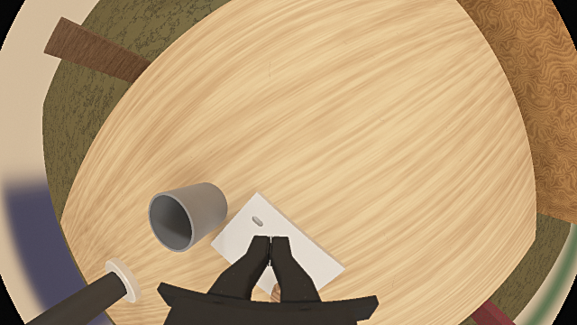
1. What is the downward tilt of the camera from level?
83 degrees.
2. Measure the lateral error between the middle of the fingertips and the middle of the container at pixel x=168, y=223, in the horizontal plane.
8.3cm.
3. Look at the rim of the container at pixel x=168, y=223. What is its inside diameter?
4.5cm.
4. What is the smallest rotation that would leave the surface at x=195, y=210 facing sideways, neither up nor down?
0 degrees.
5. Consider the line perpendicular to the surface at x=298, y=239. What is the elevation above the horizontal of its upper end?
89 degrees.
